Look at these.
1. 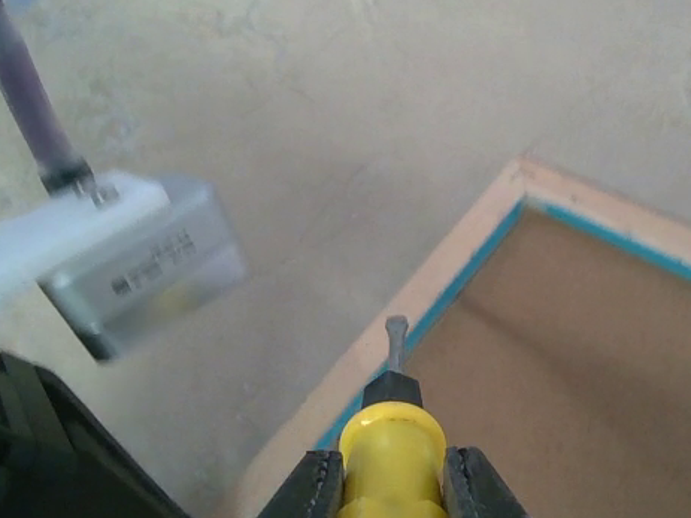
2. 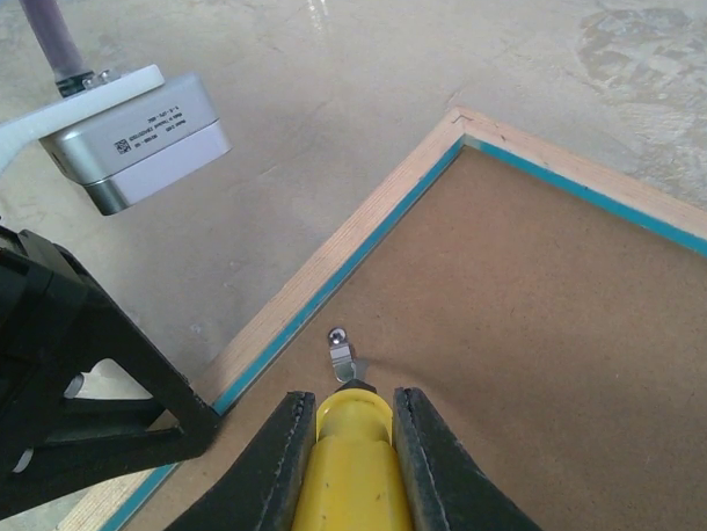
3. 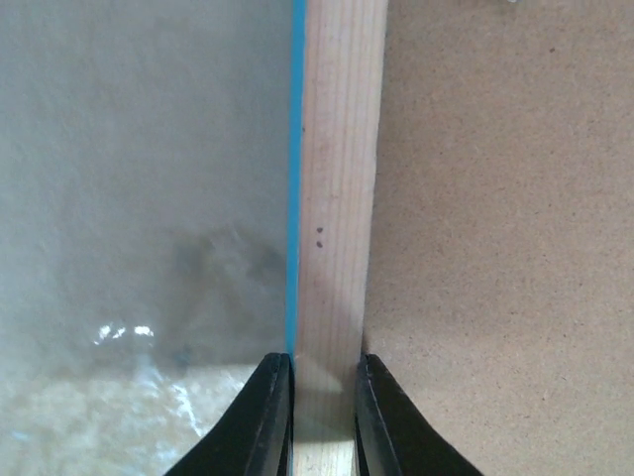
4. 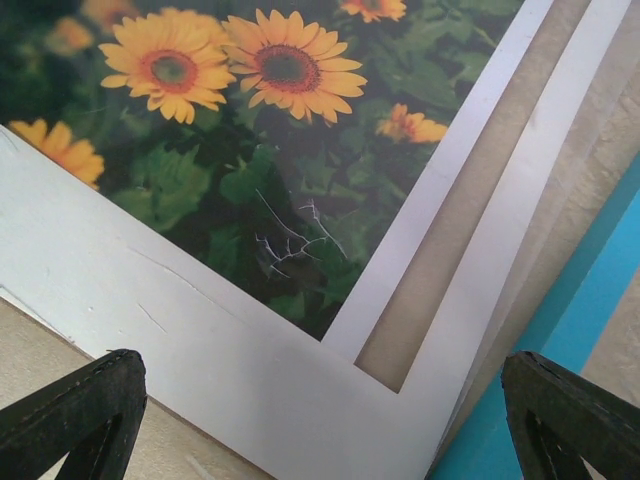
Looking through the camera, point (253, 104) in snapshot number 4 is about 0.194 m away.
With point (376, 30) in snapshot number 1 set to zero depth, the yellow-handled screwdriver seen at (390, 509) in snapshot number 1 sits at -0.259 m.
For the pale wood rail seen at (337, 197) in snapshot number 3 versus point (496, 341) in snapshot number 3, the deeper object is point (496, 341) in snapshot number 3.
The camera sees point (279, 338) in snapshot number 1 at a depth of 0.238 m.
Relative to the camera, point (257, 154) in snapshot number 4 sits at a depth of 0.187 m.
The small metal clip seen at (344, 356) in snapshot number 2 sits 0.177 m from the camera.
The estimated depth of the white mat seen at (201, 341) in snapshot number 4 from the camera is 0.158 m.
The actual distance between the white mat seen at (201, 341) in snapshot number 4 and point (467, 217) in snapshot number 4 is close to 0.142 m.
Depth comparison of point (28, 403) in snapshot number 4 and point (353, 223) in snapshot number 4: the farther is point (353, 223) in snapshot number 4.
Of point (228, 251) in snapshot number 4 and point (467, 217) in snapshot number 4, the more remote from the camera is point (467, 217) in snapshot number 4.
